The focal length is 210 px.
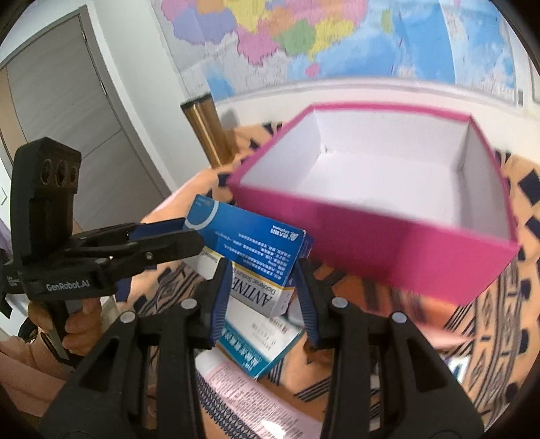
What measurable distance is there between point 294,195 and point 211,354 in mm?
168

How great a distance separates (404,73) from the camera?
22.2cm

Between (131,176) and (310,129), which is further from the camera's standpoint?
(131,176)

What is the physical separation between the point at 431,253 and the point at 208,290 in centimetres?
15.2

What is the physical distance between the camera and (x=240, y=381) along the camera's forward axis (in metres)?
0.134

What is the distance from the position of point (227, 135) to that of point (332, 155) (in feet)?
1.121

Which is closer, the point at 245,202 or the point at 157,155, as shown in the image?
the point at 245,202

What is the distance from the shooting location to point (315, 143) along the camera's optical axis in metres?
0.369

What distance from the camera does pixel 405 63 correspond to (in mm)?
208

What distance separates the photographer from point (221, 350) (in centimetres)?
18.1

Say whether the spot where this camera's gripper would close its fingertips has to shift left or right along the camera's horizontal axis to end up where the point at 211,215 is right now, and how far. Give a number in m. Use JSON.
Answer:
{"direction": "left", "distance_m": 0.040}

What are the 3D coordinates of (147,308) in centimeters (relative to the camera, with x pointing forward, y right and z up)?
(25.3, -17.1, -14.4)

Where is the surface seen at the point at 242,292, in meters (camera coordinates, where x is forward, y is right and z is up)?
(0.124, -0.012, -0.051)

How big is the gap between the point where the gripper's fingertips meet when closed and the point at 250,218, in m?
0.034

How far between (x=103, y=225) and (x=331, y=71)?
1481 mm

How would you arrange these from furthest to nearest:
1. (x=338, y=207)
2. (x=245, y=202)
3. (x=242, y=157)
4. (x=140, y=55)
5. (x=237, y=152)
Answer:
(x=140, y=55), (x=237, y=152), (x=242, y=157), (x=245, y=202), (x=338, y=207)

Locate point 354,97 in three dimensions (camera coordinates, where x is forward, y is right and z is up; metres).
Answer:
(0.318, 0.174, 0.215)

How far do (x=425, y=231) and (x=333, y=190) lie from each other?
0.210m

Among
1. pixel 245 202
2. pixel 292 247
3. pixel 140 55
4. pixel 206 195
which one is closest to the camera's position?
pixel 292 247

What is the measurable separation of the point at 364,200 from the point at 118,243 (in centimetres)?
30.5

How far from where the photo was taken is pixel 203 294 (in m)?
0.080

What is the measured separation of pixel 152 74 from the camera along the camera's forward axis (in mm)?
680

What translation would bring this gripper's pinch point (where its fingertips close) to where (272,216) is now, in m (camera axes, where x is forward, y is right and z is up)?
(0.090, 0.011, 0.031)

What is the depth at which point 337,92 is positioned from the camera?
334 mm

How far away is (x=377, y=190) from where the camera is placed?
27.5 cm

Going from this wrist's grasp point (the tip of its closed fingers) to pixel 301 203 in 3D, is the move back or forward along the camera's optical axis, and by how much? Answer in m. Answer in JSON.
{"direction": "forward", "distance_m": 0.043}

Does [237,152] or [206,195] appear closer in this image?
[206,195]
